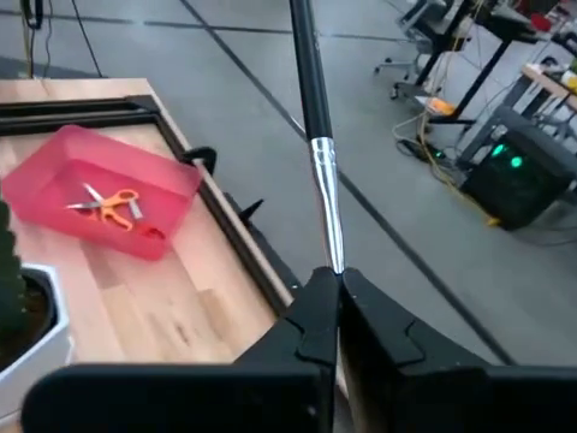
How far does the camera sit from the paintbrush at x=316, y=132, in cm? 11.7 cm
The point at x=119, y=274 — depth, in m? 0.601 m
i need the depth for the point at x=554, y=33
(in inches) 109.6 in
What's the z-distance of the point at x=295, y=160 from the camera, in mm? 2493 mm
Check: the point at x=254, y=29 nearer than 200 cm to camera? No
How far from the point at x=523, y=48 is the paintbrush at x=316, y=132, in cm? 359.8 cm
